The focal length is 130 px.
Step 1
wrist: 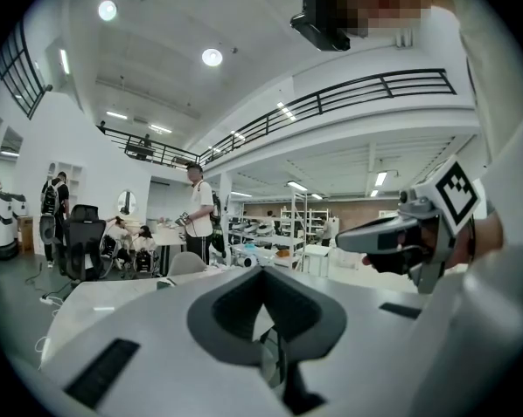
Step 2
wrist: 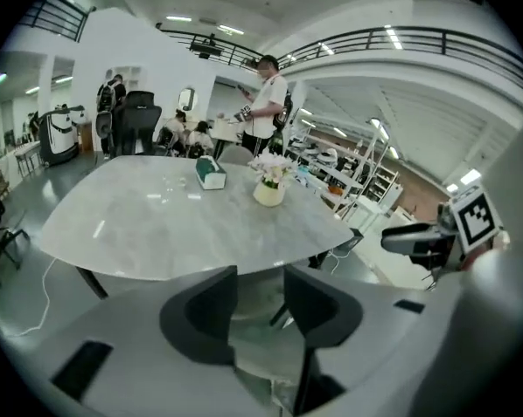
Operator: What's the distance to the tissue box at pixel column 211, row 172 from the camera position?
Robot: 0.45 meters
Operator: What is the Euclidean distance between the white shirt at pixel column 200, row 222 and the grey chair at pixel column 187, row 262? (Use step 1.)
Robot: 0.54 meters
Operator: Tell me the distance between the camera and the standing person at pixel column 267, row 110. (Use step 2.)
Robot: 1.08 meters
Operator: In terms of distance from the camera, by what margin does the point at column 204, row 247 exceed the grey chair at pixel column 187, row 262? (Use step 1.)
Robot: 0.41 meters
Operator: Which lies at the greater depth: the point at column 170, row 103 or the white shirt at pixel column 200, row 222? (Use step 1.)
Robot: the point at column 170, row 103
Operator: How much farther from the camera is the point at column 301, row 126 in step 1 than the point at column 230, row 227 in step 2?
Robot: 1.58 meters
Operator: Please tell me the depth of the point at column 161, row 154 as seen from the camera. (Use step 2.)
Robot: 2.04 meters
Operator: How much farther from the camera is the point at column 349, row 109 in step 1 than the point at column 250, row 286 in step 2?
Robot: 0.93 meters
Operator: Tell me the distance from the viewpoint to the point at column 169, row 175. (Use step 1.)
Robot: 4.15 meters
